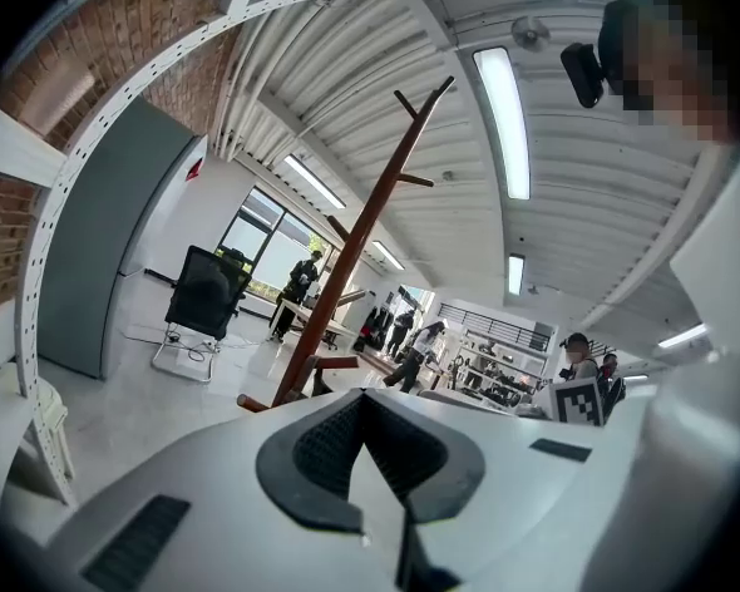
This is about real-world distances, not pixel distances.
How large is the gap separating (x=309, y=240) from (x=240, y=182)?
6.863 feet

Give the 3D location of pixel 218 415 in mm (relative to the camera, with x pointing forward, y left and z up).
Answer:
(898, 979, -788)

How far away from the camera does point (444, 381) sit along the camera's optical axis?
305.5cm

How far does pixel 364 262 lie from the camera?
15.501 feet

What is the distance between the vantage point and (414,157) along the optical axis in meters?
1.914

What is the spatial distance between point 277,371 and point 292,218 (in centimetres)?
362.1

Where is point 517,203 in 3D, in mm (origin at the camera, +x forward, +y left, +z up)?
(1755, -1694, 1054)

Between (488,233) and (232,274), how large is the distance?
3.108 meters

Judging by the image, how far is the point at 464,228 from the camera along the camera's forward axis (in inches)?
104.97

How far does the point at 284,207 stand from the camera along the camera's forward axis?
3944 millimetres

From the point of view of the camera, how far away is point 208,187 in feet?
8.550

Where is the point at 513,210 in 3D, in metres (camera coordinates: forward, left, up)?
(1.862, -1.718, 1.022)

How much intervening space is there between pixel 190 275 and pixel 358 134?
7.520 ft

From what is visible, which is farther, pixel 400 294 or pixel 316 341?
pixel 400 294

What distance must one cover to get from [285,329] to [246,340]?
78.4 centimetres

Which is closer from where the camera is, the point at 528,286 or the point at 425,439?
the point at 425,439

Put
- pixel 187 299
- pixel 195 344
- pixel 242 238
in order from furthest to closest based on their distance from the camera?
pixel 242 238 → pixel 195 344 → pixel 187 299

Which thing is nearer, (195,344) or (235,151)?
(195,344)

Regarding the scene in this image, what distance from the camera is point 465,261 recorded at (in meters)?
3.431

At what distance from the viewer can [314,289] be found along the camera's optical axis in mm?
3124

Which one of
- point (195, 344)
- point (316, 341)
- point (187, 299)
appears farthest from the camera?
point (195, 344)

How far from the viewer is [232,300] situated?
1.203m

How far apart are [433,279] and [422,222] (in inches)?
68.87
